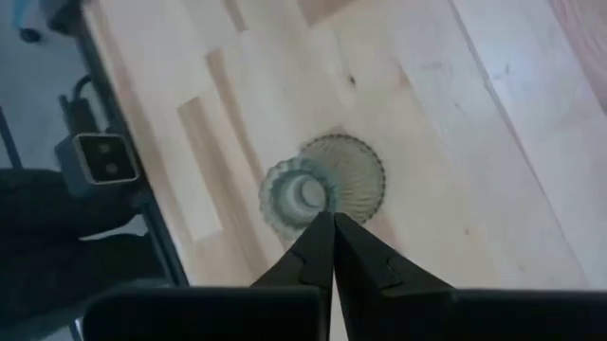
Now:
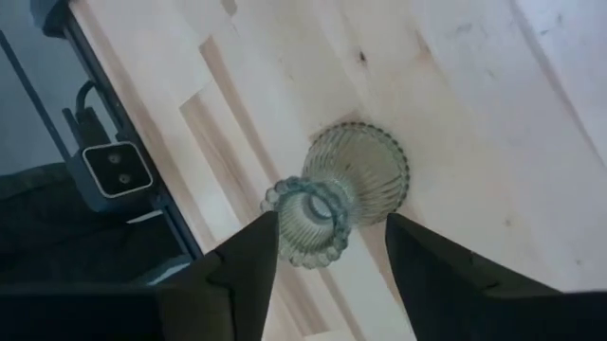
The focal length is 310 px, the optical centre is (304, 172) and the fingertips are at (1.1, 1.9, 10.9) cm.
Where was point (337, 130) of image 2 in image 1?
[325, 140]
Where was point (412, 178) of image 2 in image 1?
[387, 187]
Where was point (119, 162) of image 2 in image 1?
[108, 152]
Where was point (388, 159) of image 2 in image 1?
[369, 167]
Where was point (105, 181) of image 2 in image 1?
[93, 167]
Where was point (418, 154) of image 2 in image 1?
[395, 168]
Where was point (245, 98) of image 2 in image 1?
[242, 105]
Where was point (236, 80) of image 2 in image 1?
[236, 88]
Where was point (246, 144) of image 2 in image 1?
[237, 147]
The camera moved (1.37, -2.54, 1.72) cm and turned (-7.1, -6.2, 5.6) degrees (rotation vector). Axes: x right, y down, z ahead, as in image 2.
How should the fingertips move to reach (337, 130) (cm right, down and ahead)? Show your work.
Match in image 1: (325, 140)
Lens distortion: small
Corrected for the turn = (325, 140) rotated by (7.1, 6.2, -5.6) degrees = (355, 96)
Disparity in y = 96 - 130 = -34 px
Pixels from centre = 96 - 172 = -76 px
Depth = (focal length * move down - pixels from centre * move ahead) / disparity = (310 * (-2.54) - (-76) * 1.72) / (-34) = (-787.4 - (-130.72)) / (-34) = -656.68 / (-34) = 19.3 cm
Right of the camera = (x - centre x) * depth / focal length = (337 - 304) * 19.3 / 310 = 2.1 cm
Down from the camera = (y - centre y) * depth / focal length = (130 - 172) * 19.3 / 310 = -2.6 cm
From the fingertips = (right, down, depth) - fingertips = (2.1, -2.6, 19.3) - (1.1, 1.9, 10.9) = (1.0, -4.5, 8.4) cm
If I closed now, would that point be between the fingertips? no
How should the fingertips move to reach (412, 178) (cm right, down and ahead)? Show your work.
Match in image 1: (387, 187)
Lens distortion: small
Corrected for the turn = (387, 187) rotated by (7.1, 6.2, -5.6) degrees = (424, 138)
Disparity in y = 138 - 178 = -40 px
Pixels from centre = 138 - 172 = -34 px
Depth = (focal length * move down - pixels from centre * move ahead) / disparity = (310 * (-2.54) - (-34) * 1.72) / (-40) = (-787.4 - (-58.48)) / (-40) = -728.92 / (-40) = 18.2 cm
Right of the camera = (x - centre x) * depth / focal length = (412 - 304) * 18.2 / 310 = 6.3 cm
Down from the camera = (y - centre y) * depth / focal length = (178 - 172) * 18.2 / 310 = 0.4 cm
From the fingertips = (right, down, depth) - fingertips = (6.3, 0.4, 18.2) - (1.1, 1.9, 10.9) = (5.2, -1.5, 7.3) cm
If I closed now, would that point be between the fingertips? no
